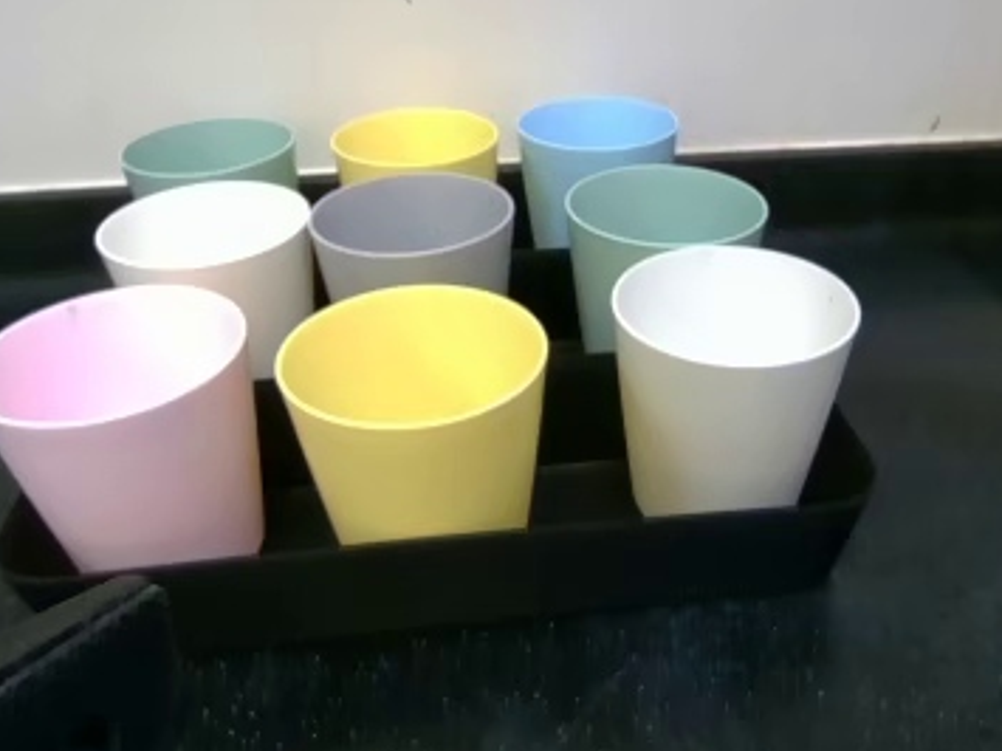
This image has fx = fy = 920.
1. Is the yellow cup at (x=413, y=368) too wide for a 3.4 centimeters grip?
A: Yes
B: No
A
2. With respect to the picture, does the yellow cup at (x=413, y=368) head down or up to reach the black tray at (x=594, y=557)?
A: down
B: up
A
3. In the picture, is the yellow cup at (x=413, y=368) further left or further right than the white cup at (x=738, y=317)?
A: right
B: left
B
